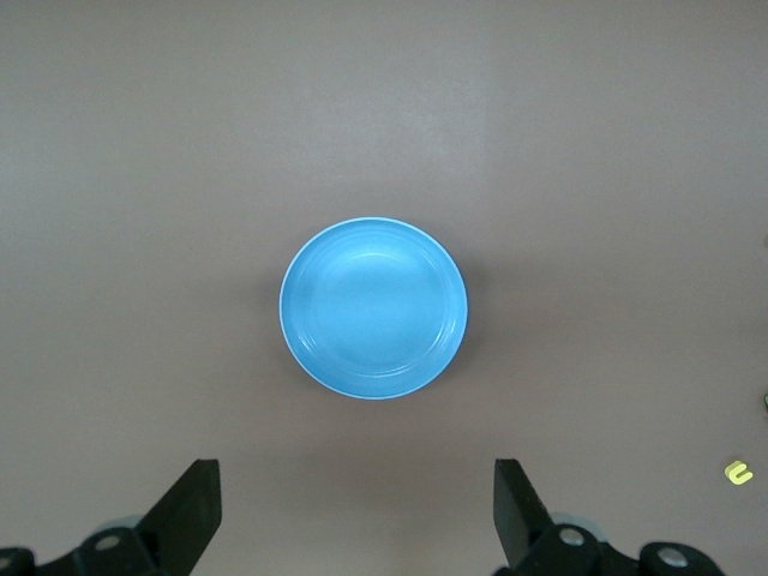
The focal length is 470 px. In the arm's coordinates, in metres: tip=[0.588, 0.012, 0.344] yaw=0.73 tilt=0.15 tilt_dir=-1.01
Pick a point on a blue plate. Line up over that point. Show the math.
Blue plate: pixel (372, 294)
Spot straight below the gripper: (386, 274)
Error right in the image ≈ -0.016 m
Error up in the image ≈ -0.022 m
Image right, in the arm's axes = (cos(yaw), sin(yaw)) = (cos(0.73), sin(0.73)) = (0.745, 0.667)
Image up, in the arm's axes = (-sin(yaw), cos(yaw)) = (-0.667, 0.745)
Move = error right · image right + error up · image up = -0.016 · (0.745, 0.667) + (-0.022) · (-0.667, 0.745) = (0.003, -0.027) m
New position = tip + move = (0.588, 0.012) + (0.003, -0.027) = (0.591, -0.015) m
Length of the move = √(0.003² + (-0.027)²) = 0.027 m
Already lined up (within 0.02 m)? 0.027 ≥ 0.02, so no
